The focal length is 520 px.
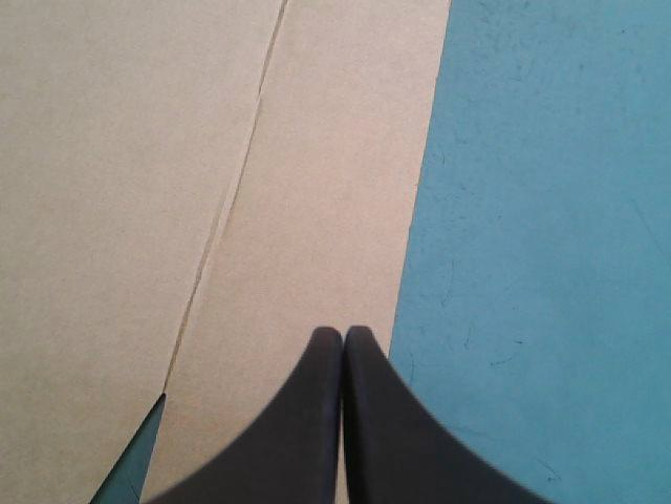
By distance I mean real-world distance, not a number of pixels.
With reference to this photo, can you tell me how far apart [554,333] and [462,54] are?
0.173 metres

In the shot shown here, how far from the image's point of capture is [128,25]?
301 mm

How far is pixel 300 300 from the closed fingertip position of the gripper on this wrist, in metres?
0.140

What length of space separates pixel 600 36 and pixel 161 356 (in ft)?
1.060

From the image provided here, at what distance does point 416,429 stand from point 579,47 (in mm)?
323

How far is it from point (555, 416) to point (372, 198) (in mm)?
142

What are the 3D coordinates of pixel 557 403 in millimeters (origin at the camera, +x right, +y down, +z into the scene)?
(111, 88, 261)

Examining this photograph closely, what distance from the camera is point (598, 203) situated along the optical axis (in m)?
0.297

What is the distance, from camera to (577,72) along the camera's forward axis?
0.324 metres

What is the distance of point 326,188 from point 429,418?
20.8cm

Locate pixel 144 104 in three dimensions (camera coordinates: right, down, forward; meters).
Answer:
(-0.104, -0.067, 0.284)

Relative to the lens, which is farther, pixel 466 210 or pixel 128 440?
pixel 466 210

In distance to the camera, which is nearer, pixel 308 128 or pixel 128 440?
pixel 128 440

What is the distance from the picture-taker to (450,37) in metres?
0.324

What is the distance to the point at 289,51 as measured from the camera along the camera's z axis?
307 millimetres

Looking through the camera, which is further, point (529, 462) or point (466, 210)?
point (466, 210)

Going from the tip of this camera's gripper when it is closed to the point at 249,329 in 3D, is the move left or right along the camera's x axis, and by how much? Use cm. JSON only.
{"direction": "left", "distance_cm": 4.3}

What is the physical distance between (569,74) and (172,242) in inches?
10.10

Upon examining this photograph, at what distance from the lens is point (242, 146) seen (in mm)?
284

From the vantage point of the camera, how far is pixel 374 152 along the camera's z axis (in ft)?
0.959

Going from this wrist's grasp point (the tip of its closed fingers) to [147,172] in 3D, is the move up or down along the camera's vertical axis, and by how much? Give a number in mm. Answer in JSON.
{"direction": "up", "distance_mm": 61}

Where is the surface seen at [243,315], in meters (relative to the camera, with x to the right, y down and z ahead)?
(-0.045, 0.043, 0.256)

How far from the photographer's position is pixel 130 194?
269 millimetres

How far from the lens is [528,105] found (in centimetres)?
31.3

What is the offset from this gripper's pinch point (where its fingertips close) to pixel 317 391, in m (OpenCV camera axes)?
(-0.004, -0.004, -0.034)
